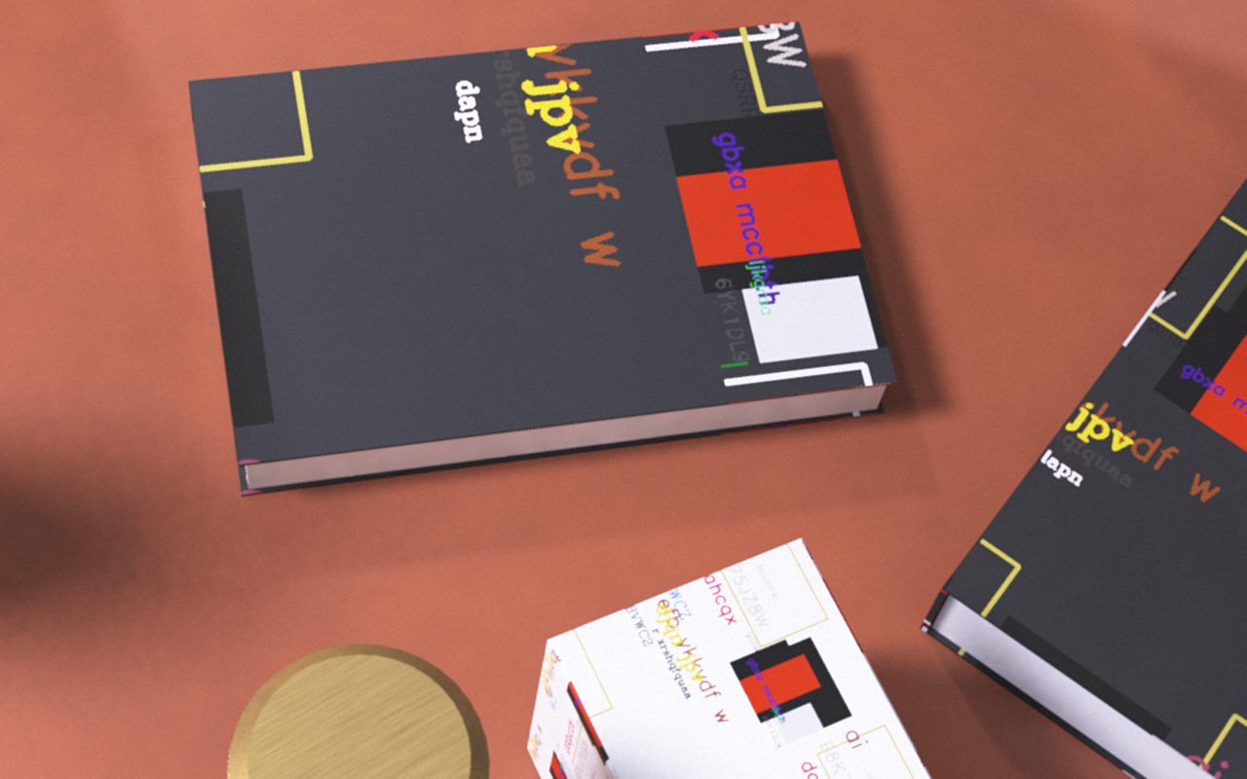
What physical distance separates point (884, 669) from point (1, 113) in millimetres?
303

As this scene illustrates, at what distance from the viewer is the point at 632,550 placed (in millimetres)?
666

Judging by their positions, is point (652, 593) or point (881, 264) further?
point (881, 264)

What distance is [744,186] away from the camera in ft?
2.302

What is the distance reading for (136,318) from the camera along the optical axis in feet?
2.244

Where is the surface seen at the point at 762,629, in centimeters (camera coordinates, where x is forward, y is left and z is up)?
(57.5, -3.3, -5.7)

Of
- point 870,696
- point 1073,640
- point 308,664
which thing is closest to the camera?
point 308,664

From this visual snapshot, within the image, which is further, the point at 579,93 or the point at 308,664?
the point at 579,93

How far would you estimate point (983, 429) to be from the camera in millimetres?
694

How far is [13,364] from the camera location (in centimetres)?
67.4

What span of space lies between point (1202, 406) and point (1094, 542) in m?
0.055

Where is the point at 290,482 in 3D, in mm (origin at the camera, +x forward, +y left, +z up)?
(663, 91, -25)

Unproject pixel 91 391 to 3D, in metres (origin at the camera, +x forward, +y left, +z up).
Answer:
(0.672, 0.147, -0.001)

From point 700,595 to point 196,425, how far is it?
0.557 feet

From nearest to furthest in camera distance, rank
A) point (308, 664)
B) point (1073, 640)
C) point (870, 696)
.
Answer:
point (308, 664)
point (870, 696)
point (1073, 640)

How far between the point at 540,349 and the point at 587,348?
13mm

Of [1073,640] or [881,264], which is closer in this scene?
[1073,640]

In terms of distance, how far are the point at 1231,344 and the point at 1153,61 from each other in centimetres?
12.1

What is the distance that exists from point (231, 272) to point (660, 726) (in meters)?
0.195

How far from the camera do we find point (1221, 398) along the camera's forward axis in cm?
67.4

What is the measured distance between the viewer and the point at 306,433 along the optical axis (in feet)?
2.134

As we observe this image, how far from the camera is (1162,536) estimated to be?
652mm

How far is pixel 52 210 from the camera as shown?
0.698 m
